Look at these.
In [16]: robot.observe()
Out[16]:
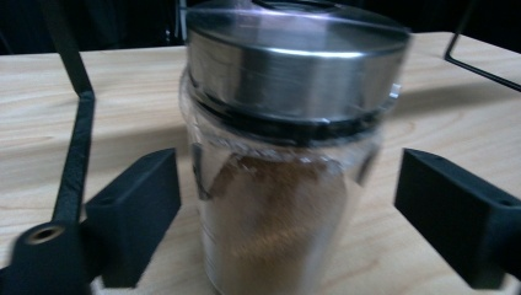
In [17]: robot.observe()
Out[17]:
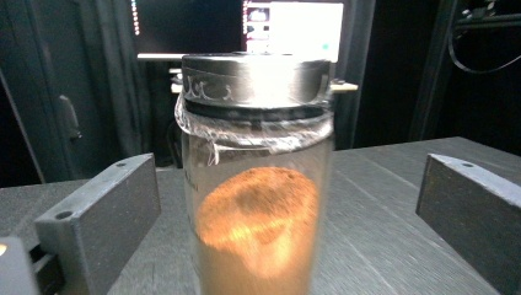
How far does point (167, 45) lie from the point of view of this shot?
1507 mm.

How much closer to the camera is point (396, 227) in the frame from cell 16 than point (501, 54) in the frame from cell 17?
849 mm.

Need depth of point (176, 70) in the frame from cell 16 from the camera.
352 mm.

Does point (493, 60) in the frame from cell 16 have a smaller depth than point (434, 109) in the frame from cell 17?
Yes.

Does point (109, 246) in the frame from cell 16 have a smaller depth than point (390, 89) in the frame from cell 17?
Yes.

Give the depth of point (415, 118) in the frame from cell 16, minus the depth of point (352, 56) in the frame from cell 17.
-1483 mm.

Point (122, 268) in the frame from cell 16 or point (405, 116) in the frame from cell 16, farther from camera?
Point (405, 116) in the frame from cell 16.

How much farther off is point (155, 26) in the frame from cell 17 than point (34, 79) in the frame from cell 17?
455 mm.

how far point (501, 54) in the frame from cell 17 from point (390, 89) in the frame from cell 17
440 mm.

